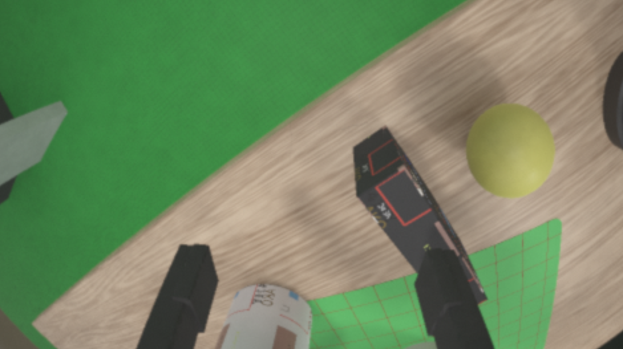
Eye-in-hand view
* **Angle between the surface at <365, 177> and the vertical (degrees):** 0 deg
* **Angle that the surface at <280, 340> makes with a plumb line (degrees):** 0 deg
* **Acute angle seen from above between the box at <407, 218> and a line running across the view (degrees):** 52 deg
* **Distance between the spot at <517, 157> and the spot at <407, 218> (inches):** 2.6 inches
